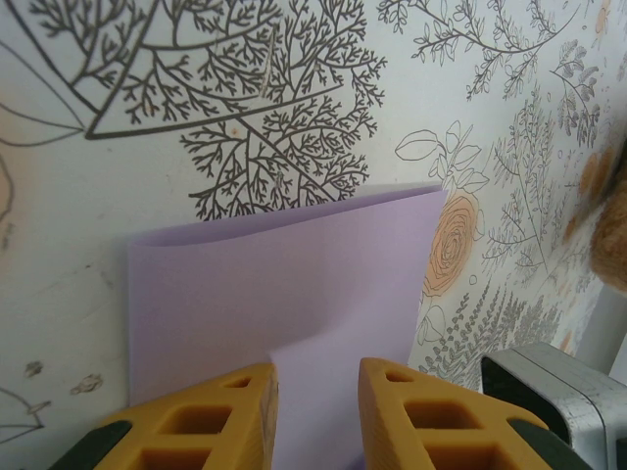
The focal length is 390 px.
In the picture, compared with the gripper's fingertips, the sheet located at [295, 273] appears higher.
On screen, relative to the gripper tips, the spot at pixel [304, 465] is lower.
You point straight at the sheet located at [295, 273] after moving 0.005 m to the left and 0.026 m up.
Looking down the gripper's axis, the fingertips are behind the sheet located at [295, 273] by 0.006 m.
